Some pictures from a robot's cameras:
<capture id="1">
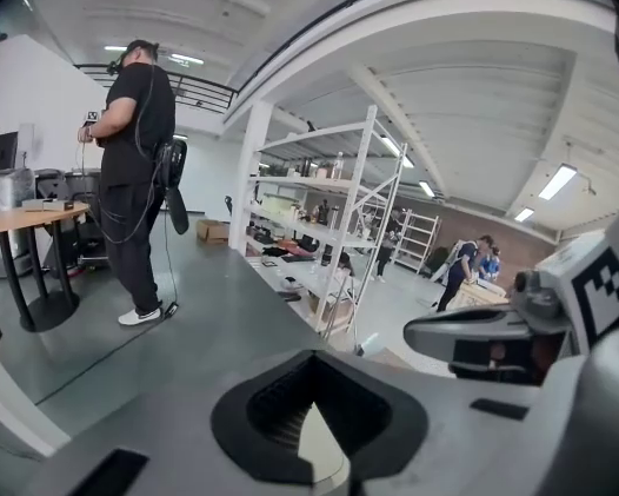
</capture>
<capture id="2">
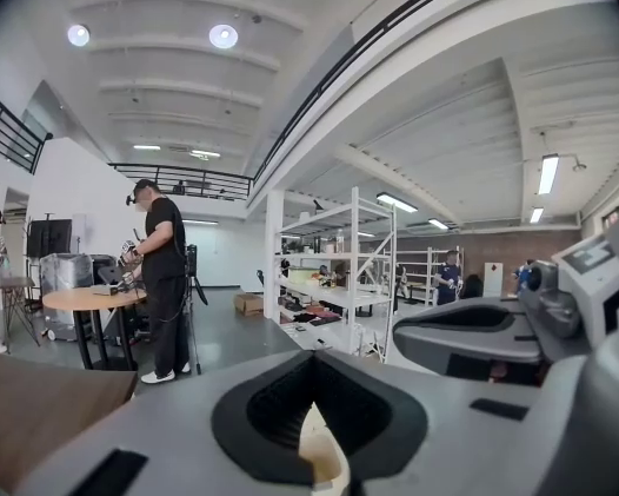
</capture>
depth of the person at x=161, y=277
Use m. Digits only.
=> 1.08
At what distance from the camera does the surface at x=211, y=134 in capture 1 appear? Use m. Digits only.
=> 4.27
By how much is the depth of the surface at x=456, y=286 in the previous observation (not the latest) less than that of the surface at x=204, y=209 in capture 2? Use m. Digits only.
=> 1.98
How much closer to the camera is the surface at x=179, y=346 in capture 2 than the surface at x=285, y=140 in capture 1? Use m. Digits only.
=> 0.51
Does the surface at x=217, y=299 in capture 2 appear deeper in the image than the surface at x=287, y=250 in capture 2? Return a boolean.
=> true
